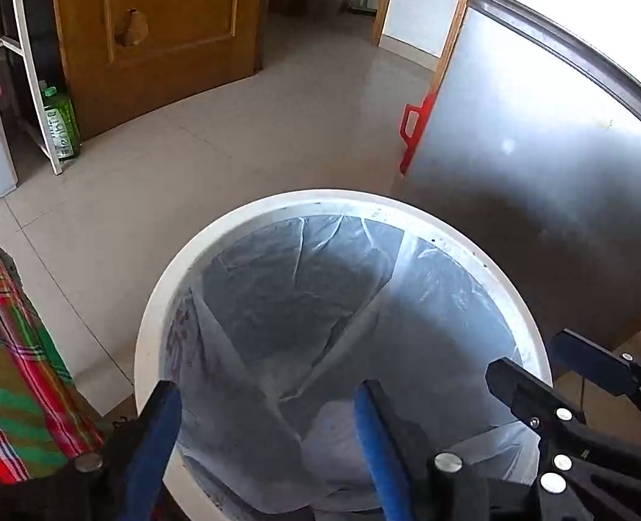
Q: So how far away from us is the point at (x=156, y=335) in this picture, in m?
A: 0.166 metres
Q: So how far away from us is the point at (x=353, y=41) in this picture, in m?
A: 2.118 metres
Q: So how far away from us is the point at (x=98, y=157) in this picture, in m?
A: 0.941 metres
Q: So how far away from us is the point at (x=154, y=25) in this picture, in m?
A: 0.925 metres
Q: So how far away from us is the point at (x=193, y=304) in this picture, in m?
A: 0.210 metres
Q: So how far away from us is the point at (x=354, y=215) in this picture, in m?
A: 0.267 metres
